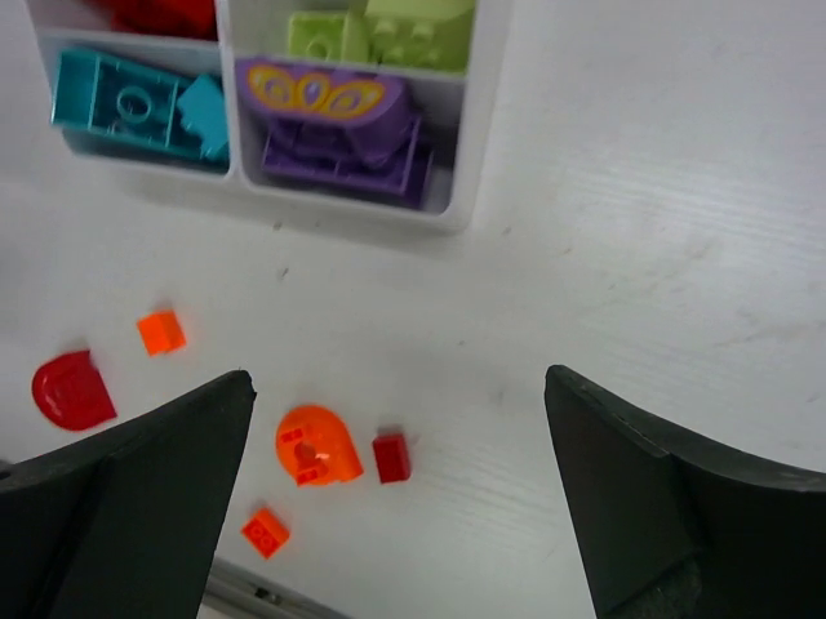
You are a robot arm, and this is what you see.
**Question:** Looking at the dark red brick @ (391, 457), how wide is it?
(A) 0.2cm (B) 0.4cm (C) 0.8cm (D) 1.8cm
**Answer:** (D) 1.8cm

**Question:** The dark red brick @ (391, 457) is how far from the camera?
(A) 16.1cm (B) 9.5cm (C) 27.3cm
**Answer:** (C) 27.3cm

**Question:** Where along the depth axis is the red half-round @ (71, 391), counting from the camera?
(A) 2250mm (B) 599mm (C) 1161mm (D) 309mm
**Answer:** (D) 309mm

